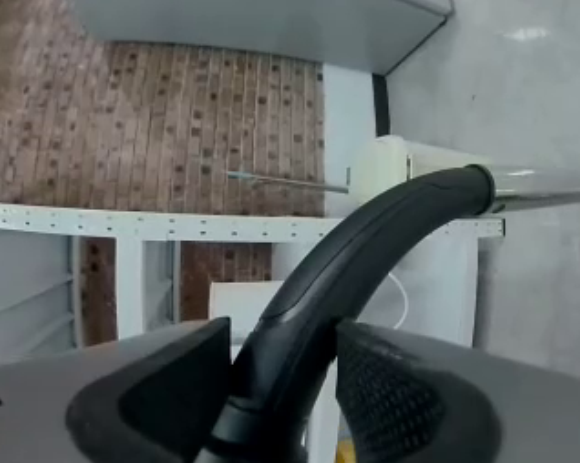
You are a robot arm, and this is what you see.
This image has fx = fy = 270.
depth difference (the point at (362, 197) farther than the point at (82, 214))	385 mm
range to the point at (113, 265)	1058 mm
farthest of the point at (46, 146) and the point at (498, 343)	The point at (46, 146)
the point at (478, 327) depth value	817 mm
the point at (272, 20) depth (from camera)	891 mm
